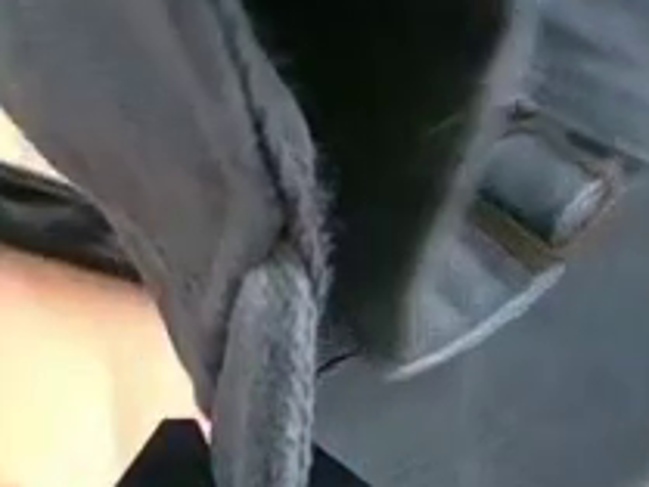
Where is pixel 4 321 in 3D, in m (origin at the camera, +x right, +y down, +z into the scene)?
(-0.215, 0.052, 0.652)

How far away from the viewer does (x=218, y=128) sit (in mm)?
86

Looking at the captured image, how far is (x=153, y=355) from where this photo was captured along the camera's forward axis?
0.717 meters

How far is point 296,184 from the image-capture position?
8.5 centimetres

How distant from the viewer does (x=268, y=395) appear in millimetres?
82

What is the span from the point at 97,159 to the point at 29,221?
2.102 ft

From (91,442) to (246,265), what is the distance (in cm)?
56.8

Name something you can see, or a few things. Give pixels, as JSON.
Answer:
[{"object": "cap", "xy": [371, 54]}]

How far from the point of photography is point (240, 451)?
8.1cm

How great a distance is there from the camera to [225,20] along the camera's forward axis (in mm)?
83

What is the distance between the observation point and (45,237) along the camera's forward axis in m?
0.710

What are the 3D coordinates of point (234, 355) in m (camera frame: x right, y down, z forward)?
(-0.008, 0.009, 0.083)

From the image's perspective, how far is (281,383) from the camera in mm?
82

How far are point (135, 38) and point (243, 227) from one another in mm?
19
